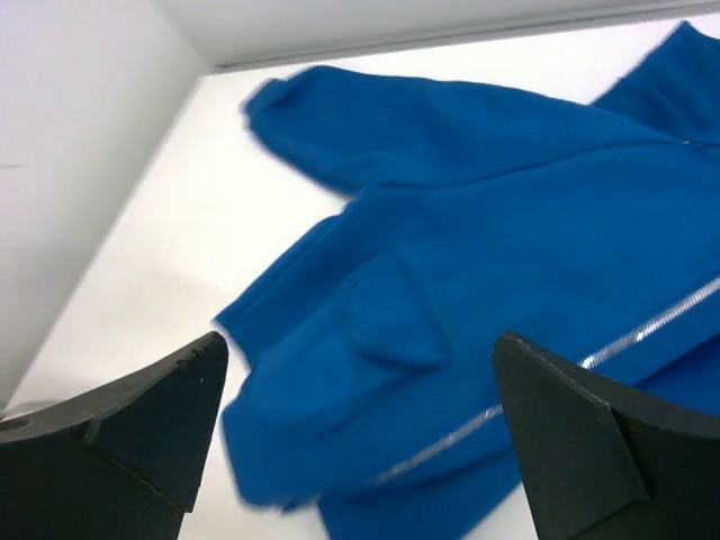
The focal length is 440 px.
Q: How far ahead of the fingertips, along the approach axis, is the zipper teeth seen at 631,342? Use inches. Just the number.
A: 3.7
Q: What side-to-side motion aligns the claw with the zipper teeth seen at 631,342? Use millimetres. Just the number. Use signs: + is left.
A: -200
